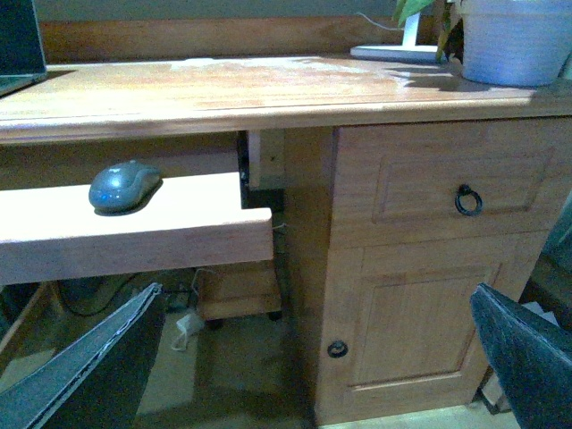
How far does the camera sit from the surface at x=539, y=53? 49.8 centimetres
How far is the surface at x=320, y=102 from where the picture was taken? 45.1 centimetres
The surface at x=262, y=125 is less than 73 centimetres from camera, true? yep
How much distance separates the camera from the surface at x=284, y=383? 92.8 centimetres
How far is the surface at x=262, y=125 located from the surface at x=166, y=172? 12.9 centimetres
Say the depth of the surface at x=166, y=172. 43.0 centimetres
